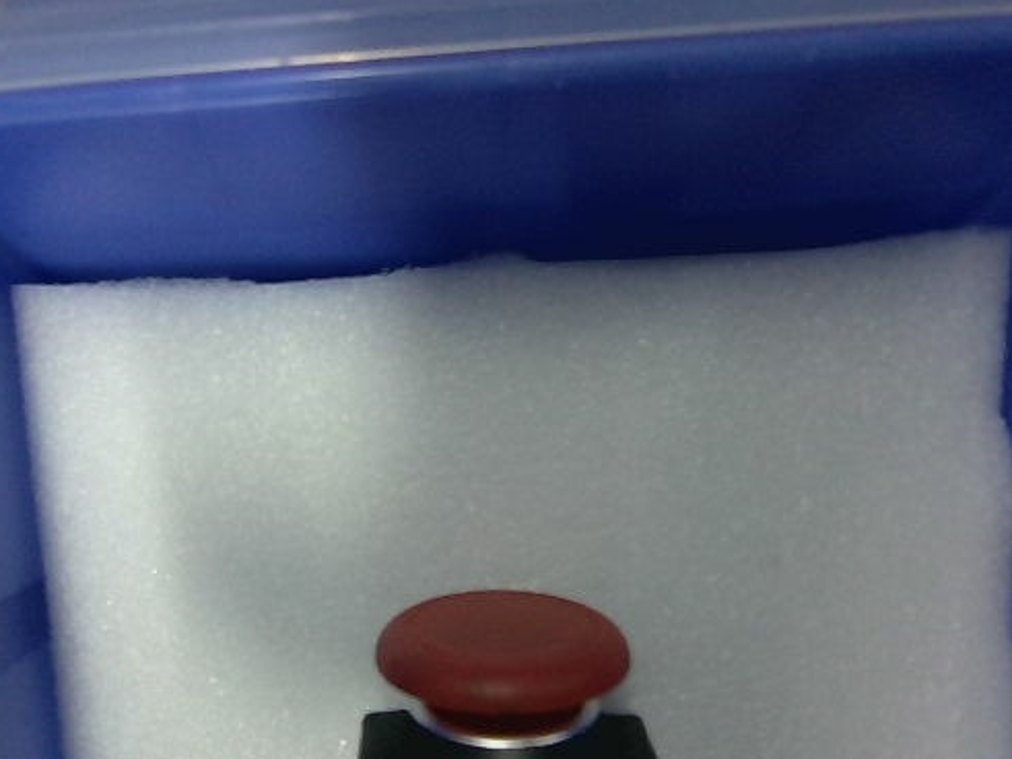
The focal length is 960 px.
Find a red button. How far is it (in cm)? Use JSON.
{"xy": [503, 663], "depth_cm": 14.4}
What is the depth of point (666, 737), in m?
0.17
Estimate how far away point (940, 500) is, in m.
0.17
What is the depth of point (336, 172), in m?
0.14
